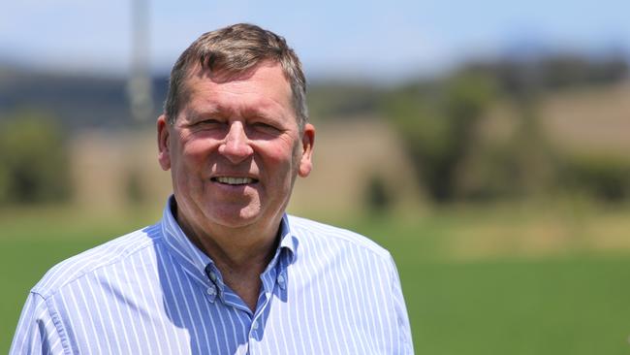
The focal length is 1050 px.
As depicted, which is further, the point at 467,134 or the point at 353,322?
the point at 467,134

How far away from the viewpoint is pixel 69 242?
107 ft

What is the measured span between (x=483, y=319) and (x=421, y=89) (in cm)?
5280

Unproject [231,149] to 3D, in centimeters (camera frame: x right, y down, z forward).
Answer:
(-19, -6, 238)

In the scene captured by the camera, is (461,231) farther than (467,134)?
No

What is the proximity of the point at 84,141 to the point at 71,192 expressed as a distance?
9.57m

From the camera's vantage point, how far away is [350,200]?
55.7 meters

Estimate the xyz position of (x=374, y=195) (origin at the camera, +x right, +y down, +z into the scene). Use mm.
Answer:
(3176, 955, 55719)

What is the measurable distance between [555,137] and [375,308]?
57485 millimetres

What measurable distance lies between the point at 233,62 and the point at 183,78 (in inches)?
5.2

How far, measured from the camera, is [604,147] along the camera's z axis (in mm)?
54250

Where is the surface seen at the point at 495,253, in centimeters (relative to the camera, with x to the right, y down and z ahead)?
(601, 253, 3478)

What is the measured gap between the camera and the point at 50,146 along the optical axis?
192 feet

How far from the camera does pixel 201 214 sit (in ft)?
8.13

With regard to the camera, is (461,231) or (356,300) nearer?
(356,300)

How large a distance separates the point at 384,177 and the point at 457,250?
22.8 metres

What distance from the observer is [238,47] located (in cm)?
247

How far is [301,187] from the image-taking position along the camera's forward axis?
53031 mm

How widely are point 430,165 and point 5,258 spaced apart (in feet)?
111

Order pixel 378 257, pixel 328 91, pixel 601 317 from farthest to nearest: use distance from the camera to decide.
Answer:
1. pixel 328 91
2. pixel 601 317
3. pixel 378 257

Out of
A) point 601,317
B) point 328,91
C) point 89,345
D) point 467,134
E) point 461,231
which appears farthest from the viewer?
point 328,91

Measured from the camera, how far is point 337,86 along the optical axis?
75.0 metres

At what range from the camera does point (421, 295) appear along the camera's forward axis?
2220cm
